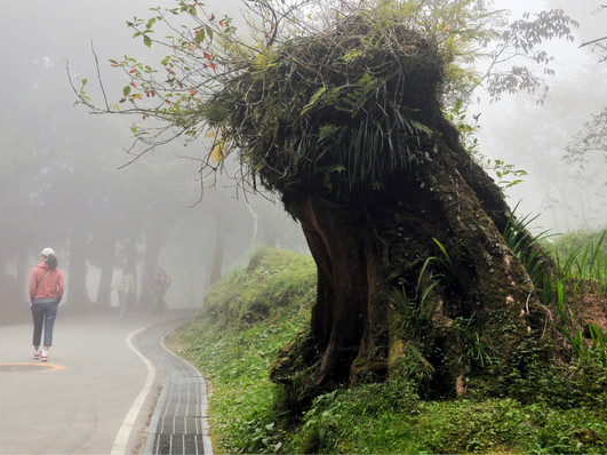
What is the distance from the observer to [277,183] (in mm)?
5510

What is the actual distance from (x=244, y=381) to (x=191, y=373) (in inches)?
95.3

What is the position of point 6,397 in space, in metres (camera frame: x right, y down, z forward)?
(-4.43, 2.53, 7.73)

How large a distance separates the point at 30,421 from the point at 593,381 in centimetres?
626

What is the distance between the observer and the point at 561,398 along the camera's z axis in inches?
138

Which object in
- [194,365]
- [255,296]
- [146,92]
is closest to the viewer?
[146,92]

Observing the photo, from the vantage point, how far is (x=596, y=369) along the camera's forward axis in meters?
3.54

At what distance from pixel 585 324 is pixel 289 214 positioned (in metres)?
3.30

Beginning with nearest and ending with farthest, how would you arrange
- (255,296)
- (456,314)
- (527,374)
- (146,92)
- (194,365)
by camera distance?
(527,374) → (456,314) → (146,92) → (194,365) → (255,296)

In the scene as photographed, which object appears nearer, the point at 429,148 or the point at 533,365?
the point at 533,365

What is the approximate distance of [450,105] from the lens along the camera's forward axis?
682cm

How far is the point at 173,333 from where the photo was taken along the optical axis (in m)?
20.3

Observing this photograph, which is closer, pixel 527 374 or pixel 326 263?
pixel 527 374

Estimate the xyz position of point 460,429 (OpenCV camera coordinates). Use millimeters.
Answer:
(1030, 1327, 3387)

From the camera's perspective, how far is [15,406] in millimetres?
7152

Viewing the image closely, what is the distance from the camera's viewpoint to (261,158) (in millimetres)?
5390

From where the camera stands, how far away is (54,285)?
41.0ft

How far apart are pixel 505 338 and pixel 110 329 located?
62.0ft

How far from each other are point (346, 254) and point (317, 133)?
138 cm

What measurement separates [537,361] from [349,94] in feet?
9.36

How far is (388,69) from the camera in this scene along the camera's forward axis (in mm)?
5119

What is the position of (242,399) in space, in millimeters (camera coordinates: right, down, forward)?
(-868, 2467, 7409)

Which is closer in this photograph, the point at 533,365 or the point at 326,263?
the point at 533,365
